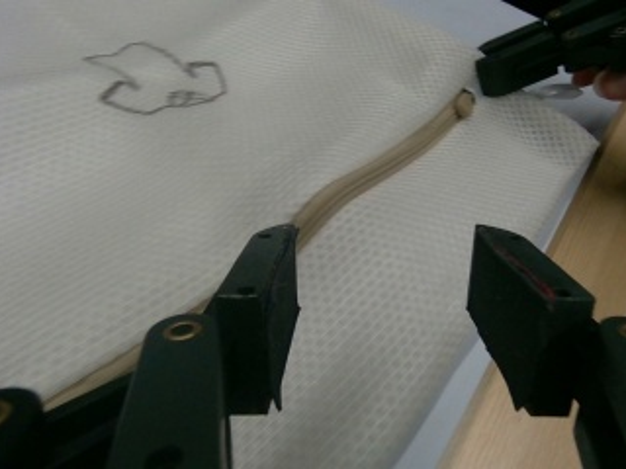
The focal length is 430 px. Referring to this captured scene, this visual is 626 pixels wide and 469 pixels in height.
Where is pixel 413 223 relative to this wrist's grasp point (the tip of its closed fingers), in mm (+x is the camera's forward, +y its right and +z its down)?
(72, 27, -12)

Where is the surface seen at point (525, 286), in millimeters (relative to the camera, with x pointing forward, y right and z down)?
(75, 39, 10)

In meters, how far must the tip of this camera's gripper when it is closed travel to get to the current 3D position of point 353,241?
0.060

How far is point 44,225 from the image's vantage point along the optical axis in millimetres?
163

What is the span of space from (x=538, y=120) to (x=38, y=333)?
257mm

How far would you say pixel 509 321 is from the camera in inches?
3.17

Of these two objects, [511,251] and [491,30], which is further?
[491,30]

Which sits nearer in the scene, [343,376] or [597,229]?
[343,376]

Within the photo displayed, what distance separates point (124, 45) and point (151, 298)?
0.156m

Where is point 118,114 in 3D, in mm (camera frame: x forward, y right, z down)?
(202, -89, -56)

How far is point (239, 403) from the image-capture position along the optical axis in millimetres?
78

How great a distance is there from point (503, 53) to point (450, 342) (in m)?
0.166

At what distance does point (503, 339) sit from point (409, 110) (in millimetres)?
174

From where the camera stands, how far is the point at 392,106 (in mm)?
233

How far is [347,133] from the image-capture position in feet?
0.706

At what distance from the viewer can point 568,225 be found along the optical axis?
219mm

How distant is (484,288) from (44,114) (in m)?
0.195

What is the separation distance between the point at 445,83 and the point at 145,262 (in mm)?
186

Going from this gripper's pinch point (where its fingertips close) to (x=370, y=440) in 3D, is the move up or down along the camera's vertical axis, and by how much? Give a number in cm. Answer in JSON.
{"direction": "down", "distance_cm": 5.8}

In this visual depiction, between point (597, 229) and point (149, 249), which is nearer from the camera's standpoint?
point (149, 249)

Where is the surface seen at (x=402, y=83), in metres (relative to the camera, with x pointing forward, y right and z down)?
(0.247, 0.053, -0.090)

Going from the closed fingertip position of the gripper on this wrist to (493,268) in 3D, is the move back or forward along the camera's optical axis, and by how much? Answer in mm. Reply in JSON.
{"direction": "back", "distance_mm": 25}

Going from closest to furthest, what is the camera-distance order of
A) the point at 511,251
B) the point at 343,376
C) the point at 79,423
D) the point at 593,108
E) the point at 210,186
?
the point at 79,423, the point at 511,251, the point at 343,376, the point at 210,186, the point at 593,108

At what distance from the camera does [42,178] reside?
17.4 centimetres

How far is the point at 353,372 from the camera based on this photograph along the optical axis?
14.4 cm

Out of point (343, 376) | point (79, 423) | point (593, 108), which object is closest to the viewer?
point (79, 423)

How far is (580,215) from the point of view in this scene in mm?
226
